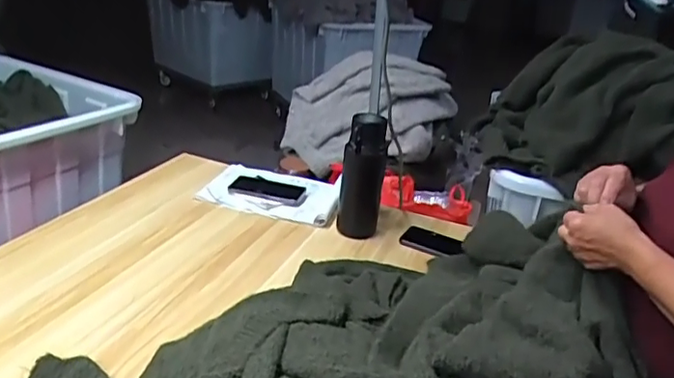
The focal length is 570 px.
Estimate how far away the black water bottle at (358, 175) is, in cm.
113.9
